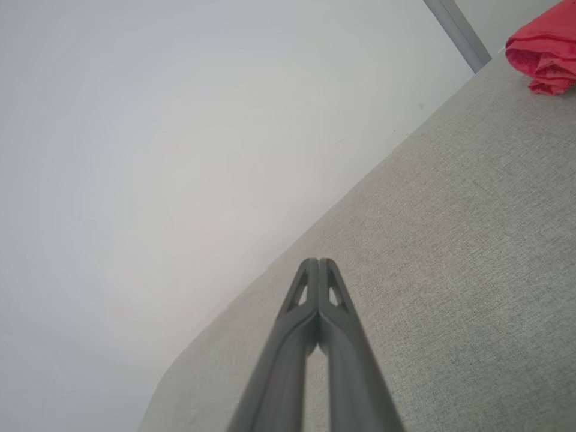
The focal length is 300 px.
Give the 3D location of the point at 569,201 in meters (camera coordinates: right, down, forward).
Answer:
(0.167, -0.009, 0.159)

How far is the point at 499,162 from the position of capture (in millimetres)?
217

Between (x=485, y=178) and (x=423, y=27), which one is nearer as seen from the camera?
(x=485, y=178)

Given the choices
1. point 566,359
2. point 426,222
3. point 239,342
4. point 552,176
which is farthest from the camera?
point 239,342

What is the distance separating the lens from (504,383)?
14.0 centimetres

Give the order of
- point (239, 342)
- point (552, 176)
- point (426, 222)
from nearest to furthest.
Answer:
1. point (552, 176)
2. point (426, 222)
3. point (239, 342)

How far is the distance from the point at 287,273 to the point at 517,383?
12.13 inches

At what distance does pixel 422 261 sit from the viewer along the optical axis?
0.22m

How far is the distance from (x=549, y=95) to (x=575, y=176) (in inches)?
3.79

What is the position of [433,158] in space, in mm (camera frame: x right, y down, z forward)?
(150, -59, 294)

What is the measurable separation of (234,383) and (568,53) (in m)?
0.44

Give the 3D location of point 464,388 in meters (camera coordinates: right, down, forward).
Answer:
(0.098, 0.096, 0.154)

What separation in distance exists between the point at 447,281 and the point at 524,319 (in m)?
0.05

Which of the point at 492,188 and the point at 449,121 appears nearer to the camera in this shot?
the point at 492,188

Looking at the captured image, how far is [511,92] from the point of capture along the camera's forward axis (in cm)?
25.8

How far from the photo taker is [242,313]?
48.4 centimetres

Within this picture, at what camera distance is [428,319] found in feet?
0.64

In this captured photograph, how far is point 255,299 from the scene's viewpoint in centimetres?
46.6

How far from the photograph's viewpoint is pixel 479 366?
153 mm

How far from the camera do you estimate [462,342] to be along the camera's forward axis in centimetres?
16.7

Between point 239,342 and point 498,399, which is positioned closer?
point 498,399

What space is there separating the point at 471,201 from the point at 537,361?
0.398ft

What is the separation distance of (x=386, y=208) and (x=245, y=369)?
9.77 inches
